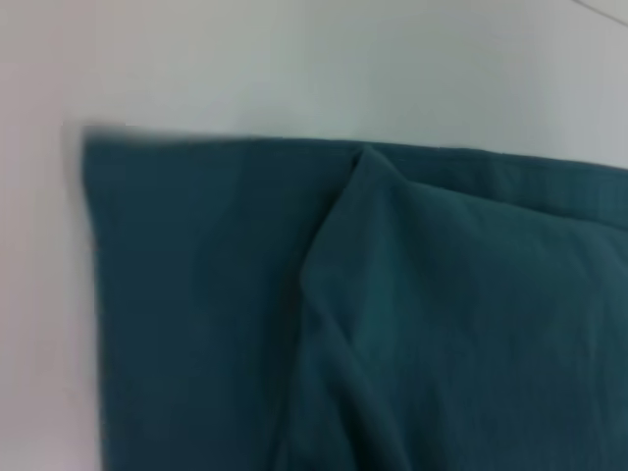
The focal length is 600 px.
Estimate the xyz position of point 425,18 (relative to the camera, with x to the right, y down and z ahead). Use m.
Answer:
(0.057, -0.107, 0.292)

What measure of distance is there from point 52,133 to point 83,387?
8.3cm

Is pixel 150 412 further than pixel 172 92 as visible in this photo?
No

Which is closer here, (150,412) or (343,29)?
(150,412)

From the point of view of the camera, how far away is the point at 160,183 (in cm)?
21.0

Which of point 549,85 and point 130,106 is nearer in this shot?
point 130,106

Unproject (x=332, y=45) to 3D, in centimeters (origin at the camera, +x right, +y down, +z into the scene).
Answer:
(1.1, -8.5, 26.1)

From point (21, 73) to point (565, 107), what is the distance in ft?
0.870

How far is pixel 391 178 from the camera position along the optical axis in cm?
21.1

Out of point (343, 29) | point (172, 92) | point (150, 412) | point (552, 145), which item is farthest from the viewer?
point (552, 145)

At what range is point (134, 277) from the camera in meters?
0.199

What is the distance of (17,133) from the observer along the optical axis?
0.194 m

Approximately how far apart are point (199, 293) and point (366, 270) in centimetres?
5.8

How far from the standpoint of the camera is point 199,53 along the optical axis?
23.1cm

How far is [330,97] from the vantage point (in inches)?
10.01

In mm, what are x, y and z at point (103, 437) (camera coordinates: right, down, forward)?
(-63, 61, 186)

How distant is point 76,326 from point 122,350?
16 millimetres

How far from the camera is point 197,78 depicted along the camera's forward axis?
228 mm

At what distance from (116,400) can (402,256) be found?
0.106 meters

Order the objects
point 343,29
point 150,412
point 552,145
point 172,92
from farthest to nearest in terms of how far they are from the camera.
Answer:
1. point 552,145
2. point 343,29
3. point 172,92
4. point 150,412

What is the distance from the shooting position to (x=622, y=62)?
0.360 metres

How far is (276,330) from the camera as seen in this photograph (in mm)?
216

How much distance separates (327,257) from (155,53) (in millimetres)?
99
